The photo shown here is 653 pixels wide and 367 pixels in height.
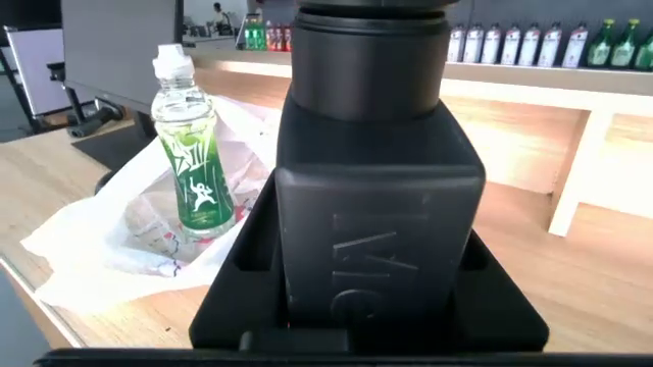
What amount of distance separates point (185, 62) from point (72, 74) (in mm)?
614

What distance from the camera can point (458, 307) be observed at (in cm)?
7.0

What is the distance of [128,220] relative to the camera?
0.445 metres

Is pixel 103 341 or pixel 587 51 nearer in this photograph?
pixel 103 341

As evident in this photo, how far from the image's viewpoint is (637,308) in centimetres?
31.9

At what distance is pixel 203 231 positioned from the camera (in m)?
0.420

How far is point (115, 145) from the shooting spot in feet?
2.350

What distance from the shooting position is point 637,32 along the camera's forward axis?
1.542 metres

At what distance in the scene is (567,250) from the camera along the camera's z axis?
39.3 centimetres

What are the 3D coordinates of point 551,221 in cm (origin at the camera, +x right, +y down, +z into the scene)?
(28.2, 4.4, 41.8)

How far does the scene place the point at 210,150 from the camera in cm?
38.6

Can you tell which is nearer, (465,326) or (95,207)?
(465,326)

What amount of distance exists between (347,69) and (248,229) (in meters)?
0.050

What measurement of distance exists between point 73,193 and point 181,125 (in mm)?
354

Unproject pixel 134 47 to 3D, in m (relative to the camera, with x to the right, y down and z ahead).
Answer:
(-0.327, -0.238, 0.568)

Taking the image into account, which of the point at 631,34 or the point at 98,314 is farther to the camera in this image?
the point at 631,34

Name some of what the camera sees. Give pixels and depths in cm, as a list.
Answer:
- dark bottle (600, 48): 142.8 cm
